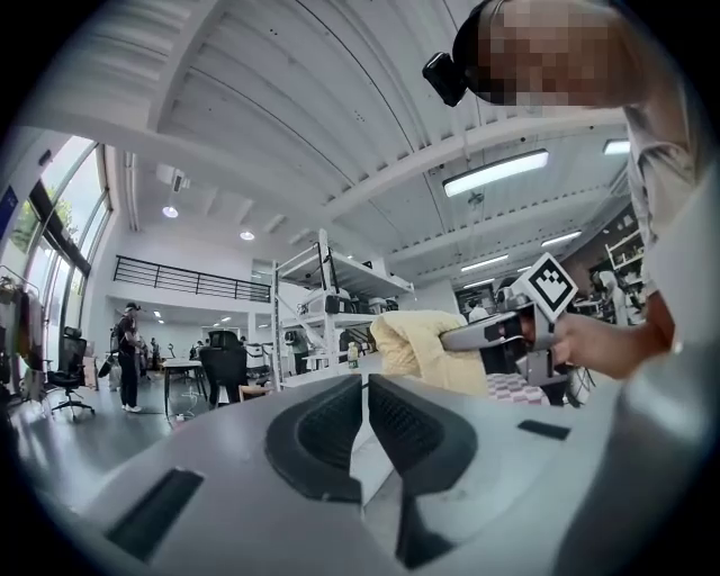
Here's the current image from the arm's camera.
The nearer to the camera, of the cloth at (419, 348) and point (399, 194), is the cloth at (419, 348).
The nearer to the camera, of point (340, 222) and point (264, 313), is point (340, 222).
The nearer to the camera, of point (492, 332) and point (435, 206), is point (492, 332).
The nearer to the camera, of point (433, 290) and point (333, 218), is point (333, 218).
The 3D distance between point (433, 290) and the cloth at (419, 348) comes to 5.74 m.
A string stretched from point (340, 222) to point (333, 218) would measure 0.23 m.
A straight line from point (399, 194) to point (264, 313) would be 6.68 m long.
